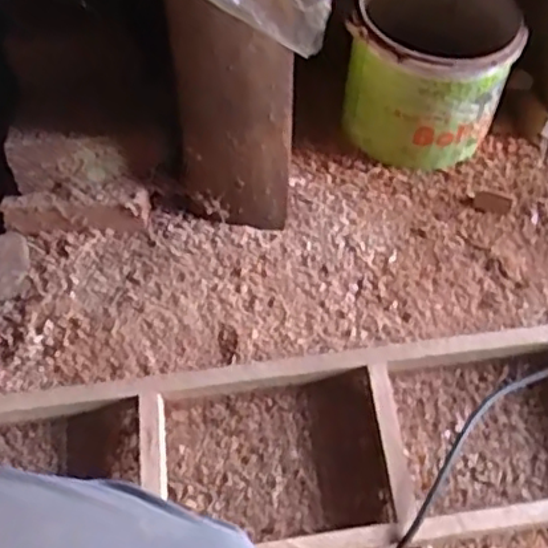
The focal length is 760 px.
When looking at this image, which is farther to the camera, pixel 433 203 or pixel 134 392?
pixel 433 203

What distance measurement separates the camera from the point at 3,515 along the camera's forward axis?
436 millimetres

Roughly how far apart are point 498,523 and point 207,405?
0.26 meters

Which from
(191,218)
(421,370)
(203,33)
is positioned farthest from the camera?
(191,218)

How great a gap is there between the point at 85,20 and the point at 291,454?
40.1 cm

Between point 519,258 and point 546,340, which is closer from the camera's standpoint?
point 546,340

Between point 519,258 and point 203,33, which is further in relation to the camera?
point 519,258

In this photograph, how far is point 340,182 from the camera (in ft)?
2.74

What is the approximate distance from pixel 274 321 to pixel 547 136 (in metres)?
0.41

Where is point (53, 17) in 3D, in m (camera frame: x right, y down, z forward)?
(-0.187, -0.218, 0.663)

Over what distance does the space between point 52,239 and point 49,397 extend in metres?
0.17

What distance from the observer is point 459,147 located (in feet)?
2.74

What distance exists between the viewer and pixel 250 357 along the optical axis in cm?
68.6

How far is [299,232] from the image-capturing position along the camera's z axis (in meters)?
0.76

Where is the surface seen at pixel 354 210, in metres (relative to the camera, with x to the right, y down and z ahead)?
(0.086, -0.068, 0.807)

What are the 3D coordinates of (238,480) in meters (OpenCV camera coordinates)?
(-0.029, 0.171, 0.634)

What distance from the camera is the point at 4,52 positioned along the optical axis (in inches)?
28.14

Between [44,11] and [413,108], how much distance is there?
0.36m

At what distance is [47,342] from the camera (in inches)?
28.09

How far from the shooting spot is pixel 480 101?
30.78 inches

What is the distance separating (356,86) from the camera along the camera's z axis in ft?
2.68

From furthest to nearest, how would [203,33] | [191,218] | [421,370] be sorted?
1. [191,218]
2. [421,370]
3. [203,33]

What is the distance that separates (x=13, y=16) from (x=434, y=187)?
44.9 cm
